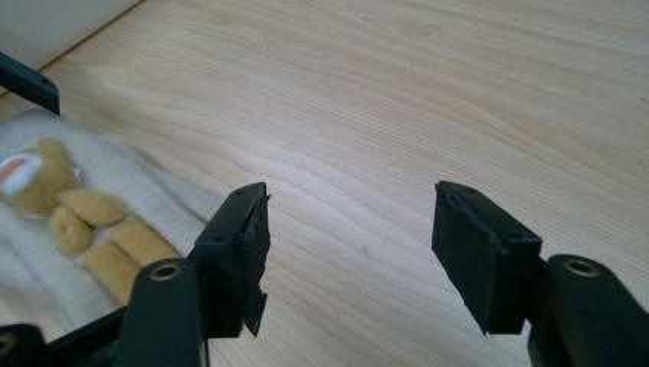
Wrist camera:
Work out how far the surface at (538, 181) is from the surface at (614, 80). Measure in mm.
113

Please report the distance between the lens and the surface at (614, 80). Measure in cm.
23.6

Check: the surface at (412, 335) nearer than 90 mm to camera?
no

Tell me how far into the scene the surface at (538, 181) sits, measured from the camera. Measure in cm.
20.0

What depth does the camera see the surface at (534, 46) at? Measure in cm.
26.4

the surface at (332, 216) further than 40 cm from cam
no

